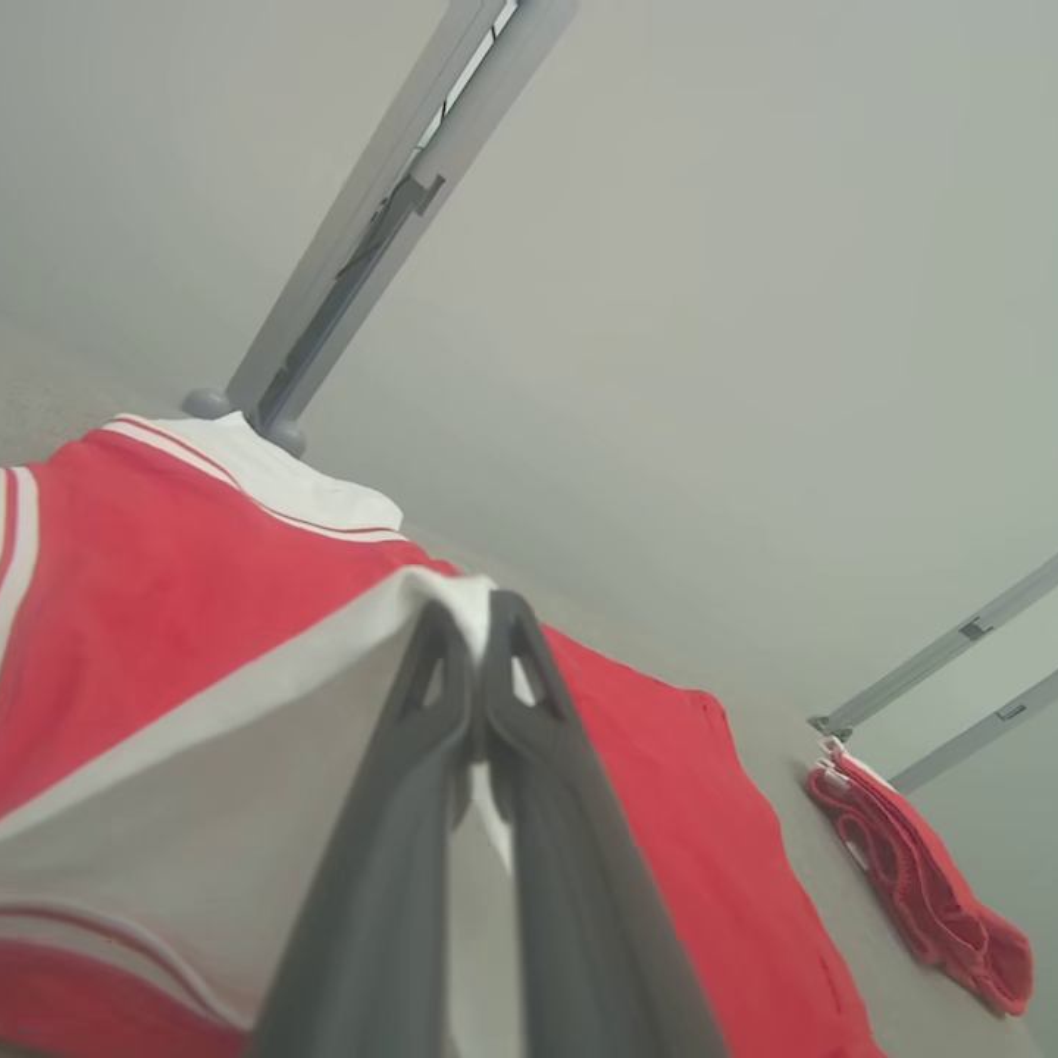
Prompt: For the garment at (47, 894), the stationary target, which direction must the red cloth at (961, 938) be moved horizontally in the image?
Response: left

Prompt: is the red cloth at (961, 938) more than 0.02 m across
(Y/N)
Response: Y.

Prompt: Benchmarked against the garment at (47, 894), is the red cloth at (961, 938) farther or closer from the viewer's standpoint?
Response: farther

